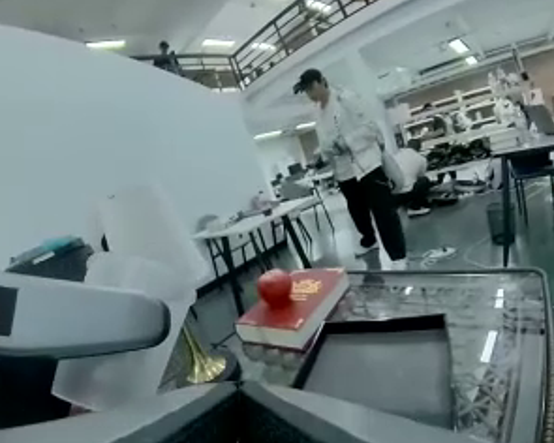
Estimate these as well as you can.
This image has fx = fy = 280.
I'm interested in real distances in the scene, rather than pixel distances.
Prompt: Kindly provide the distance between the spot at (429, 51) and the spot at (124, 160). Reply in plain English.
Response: The spot at (429, 51) and the spot at (124, 160) sit about 4.78m from each other.

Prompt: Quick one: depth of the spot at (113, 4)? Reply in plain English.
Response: From the lens, the spot at (113, 4) is about 3.63m away.

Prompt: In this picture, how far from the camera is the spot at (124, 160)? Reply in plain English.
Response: The camera sees the spot at (124, 160) at a depth of 2.26m.

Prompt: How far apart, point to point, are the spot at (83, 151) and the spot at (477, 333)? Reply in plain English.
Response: The direct distance between the spot at (83, 151) and the spot at (477, 333) works out to 2.57m.

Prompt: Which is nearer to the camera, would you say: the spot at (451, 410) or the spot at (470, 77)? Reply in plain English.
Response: From the camera's viewpoint, the closer of the spot at (451, 410) and the spot at (470, 77) is the spot at (451, 410).

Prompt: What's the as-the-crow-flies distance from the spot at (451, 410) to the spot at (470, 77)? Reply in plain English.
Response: A string stretched from the spot at (451, 410) to the spot at (470, 77) would measure 5.14m.

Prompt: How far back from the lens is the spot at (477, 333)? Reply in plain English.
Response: The picture puts the spot at (477, 333) at a depth of 0.40m.

